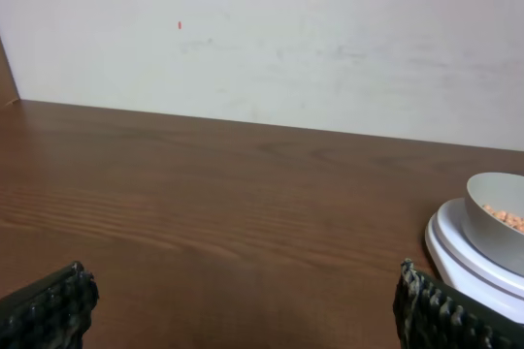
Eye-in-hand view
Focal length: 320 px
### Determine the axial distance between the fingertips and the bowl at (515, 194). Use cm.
22 cm

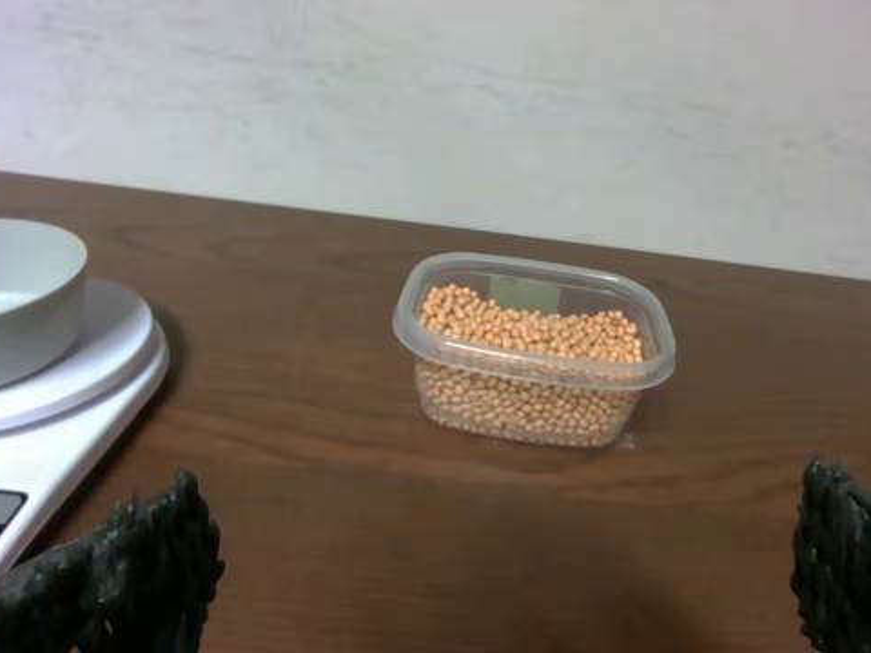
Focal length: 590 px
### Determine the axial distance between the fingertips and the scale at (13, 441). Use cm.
15 cm

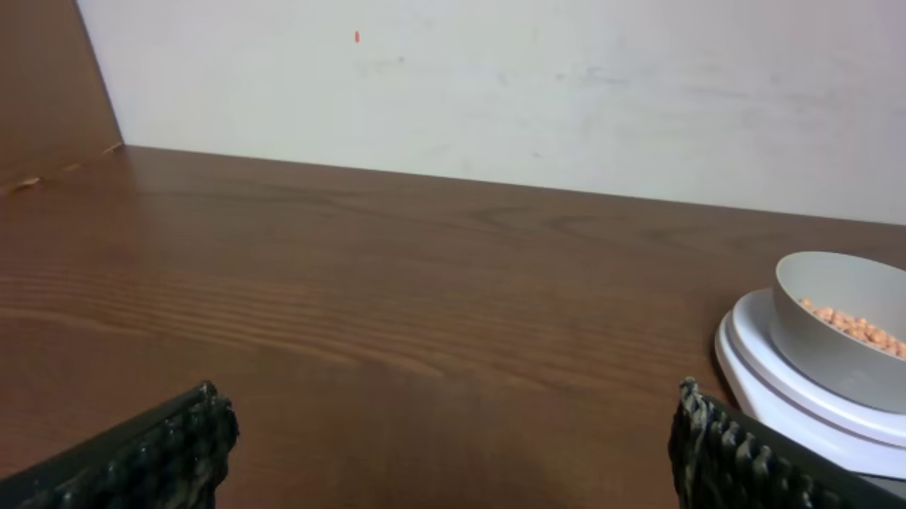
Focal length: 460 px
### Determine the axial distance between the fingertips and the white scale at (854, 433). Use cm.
12 cm

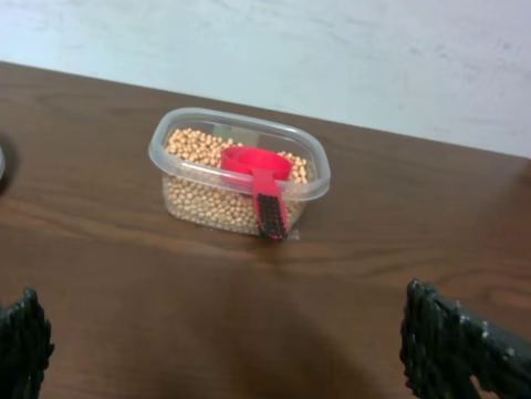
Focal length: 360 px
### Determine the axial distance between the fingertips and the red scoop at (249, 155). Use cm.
26 cm

